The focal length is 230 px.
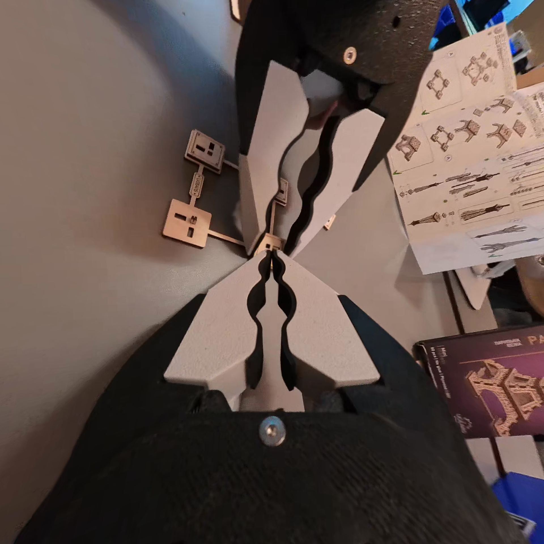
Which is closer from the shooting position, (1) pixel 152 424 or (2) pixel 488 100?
(1) pixel 152 424

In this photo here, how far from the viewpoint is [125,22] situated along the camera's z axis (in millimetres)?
156

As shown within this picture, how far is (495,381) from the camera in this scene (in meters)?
0.22

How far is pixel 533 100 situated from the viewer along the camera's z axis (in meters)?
0.29

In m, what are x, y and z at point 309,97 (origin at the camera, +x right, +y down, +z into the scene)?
(0.022, -0.102, 0.133)

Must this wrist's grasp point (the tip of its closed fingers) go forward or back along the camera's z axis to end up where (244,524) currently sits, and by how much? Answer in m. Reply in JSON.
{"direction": "back", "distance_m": 0.115}

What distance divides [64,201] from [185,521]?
139mm

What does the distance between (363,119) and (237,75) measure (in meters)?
0.07

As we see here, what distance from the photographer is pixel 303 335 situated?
0.253 feet

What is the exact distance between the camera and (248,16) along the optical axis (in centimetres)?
9.4

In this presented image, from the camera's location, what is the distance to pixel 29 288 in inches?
3.89

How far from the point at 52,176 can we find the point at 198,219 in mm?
71

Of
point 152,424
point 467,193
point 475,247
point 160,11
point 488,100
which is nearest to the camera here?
point 152,424

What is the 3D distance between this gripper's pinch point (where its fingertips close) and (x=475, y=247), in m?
0.24

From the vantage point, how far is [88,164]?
0.404 feet

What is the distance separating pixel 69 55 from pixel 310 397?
217mm

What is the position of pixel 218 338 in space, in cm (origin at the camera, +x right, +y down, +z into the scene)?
(-1.8, 2.2, 7.5)

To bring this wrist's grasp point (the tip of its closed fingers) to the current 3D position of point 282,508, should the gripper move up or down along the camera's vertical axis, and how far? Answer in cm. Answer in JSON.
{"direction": "down", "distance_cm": 5.6}

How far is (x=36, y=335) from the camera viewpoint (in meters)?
0.10

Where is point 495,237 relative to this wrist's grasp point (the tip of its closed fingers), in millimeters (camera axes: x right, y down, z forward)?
(241, -23, 94)

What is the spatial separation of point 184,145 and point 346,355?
166mm

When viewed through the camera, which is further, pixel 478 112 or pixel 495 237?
pixel 478 112

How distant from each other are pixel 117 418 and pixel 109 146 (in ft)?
0.47

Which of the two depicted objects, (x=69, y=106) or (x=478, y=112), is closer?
(x=69, y=106)

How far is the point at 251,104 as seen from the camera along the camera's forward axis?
109 millimetres

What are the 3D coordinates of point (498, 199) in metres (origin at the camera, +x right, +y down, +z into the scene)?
(0.266, -0.086, 0.268)

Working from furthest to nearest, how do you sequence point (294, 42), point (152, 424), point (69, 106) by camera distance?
point (69, 106)
point (294, 42)
point (152, 424)
